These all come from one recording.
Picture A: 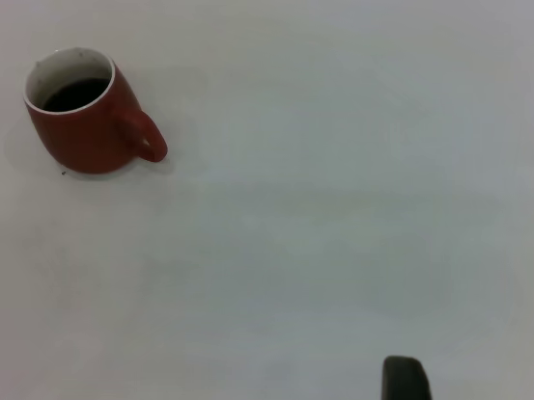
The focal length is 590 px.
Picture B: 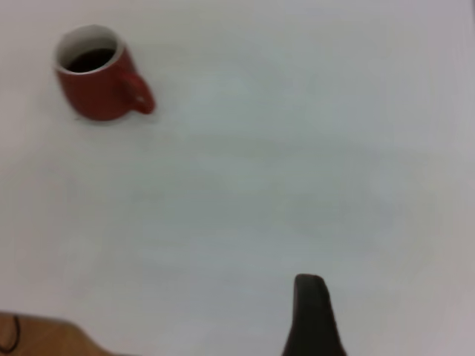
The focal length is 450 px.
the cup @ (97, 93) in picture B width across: 95 millimetres.
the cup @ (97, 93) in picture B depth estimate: 539 millimetres.
